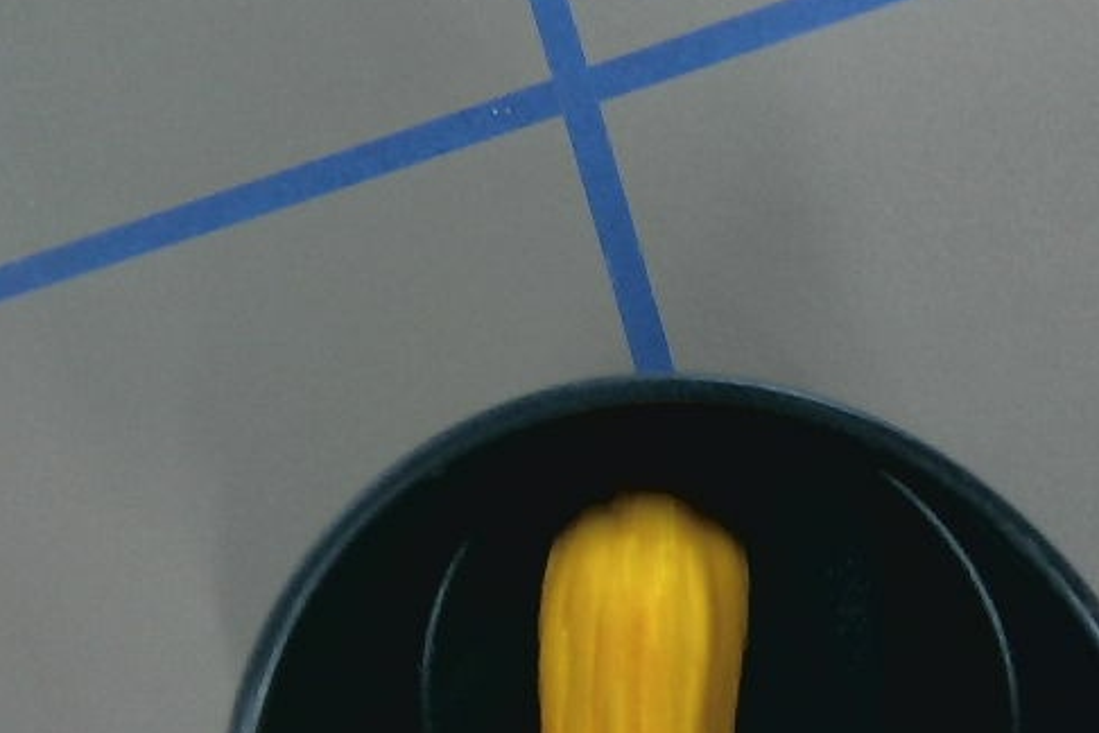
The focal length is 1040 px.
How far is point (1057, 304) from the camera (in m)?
0.269
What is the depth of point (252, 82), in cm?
31.1
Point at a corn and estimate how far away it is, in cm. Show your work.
Location: (647, 582)
Edges: (541, 679), (737, 687)
Size in pixels = sqrt((737 - 541)^2 + (687 - 679)^2) = 196 px
Actual size ≈ 4.1 cm
Depth = focal length * actual size / size in pixels = 1040 * 4.1 / 196 = 21.8 cm
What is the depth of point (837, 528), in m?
0.258
